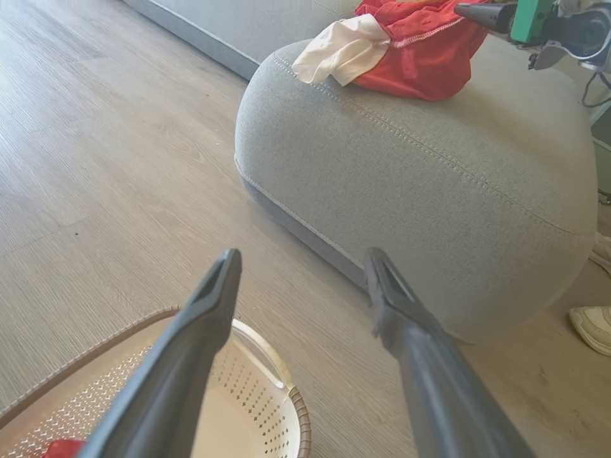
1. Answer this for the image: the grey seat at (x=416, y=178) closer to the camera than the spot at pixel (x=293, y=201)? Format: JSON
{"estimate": true}
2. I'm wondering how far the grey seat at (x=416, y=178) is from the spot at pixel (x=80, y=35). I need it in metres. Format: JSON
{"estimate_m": 1.263}
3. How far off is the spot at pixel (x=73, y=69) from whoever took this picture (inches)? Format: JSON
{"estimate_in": 35.1}
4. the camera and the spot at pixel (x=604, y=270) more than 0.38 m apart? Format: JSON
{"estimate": true}
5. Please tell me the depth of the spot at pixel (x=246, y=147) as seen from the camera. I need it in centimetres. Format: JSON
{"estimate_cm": 55.9}
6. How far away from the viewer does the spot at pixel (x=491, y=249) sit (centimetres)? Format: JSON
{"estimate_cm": 38.9}
